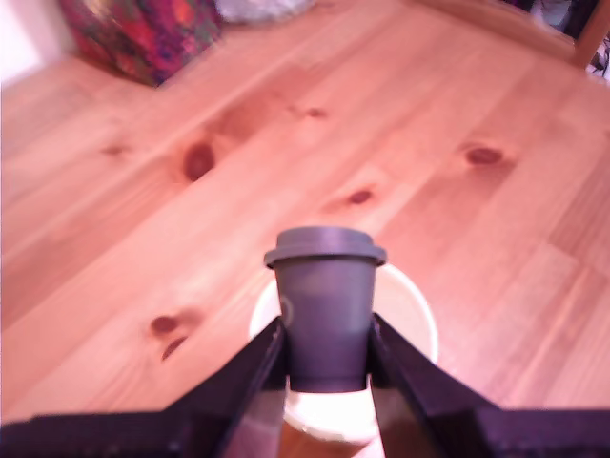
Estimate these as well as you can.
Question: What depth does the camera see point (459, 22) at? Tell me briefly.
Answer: Maybe 18.0 inches.

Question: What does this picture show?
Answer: A dark, lidded, cup-shaped object is held between two dark gripper fingers above a white round item on a knotty wooden table.

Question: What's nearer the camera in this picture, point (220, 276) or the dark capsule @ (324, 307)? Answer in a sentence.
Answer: That would be the dark capsule @ (324, 307).

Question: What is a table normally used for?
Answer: It gives people a flat surface to put things on, eat at or work at.

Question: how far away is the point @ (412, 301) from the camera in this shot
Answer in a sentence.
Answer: The point @ (412, 301) sits about 7.9 inches away.

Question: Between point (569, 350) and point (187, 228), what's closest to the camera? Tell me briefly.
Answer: point (569, 350)

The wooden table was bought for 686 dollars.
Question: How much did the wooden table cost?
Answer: 686 dollars

